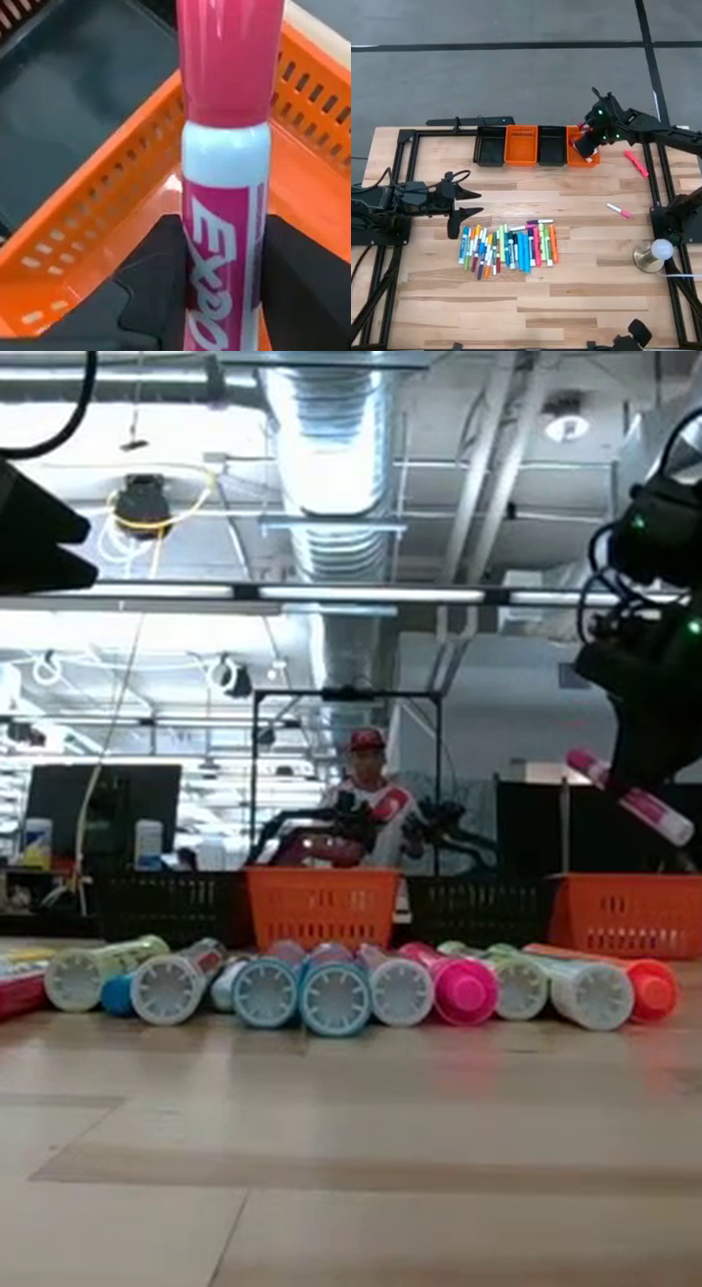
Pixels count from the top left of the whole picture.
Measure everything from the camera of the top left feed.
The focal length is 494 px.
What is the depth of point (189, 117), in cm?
8.9
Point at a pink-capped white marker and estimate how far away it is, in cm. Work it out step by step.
Pixel: (220, 175)
Opposite edges: (183, 186), (268, 186)
Apparent span = 268 − 183 = 85 px
Physical span ≈ 1.5 cm
Distance from the camera = focal length × physical span / apparent span = 494 × 1.5 / 85 = 8.7 cm
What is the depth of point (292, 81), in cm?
20.4
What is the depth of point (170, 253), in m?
0.084
